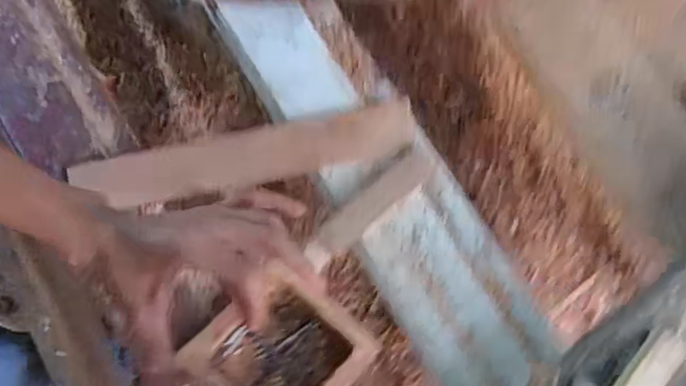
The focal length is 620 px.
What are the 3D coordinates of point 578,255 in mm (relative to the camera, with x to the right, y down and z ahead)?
(432, 118, 1135)

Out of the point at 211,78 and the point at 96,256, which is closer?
the point at 96,256

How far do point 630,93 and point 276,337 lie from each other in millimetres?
566

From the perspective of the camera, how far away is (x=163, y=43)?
3.979 feet

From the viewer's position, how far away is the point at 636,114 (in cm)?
76.0

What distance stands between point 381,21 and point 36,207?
942 mm

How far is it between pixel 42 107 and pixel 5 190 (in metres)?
0.37

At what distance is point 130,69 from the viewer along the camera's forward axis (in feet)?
4.08

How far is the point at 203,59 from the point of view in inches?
46.26

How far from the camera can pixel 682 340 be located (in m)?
0.57

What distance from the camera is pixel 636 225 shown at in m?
1.15

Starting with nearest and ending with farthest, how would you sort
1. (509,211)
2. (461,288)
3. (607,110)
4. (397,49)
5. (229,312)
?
1. (229,312)
2. (461,288)
3. (607,110)
4. (509,211)
5. (397,49)

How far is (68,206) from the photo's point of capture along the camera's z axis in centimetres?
41.1

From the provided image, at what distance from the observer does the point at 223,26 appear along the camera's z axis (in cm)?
78.2

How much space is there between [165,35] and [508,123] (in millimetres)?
671

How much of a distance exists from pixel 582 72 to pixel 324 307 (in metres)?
0.52

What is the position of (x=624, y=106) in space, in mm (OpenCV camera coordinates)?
(339, -102, 763)

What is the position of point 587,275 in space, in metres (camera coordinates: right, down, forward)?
(0.447, 0.153, 1.128)

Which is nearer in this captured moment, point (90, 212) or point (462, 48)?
point (90, 212)

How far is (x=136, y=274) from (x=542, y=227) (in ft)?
2.88

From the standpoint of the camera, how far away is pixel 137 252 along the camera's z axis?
0.40 m

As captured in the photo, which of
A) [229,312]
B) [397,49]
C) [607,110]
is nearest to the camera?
[229,312]

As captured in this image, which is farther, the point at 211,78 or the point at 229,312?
the point at 211,78
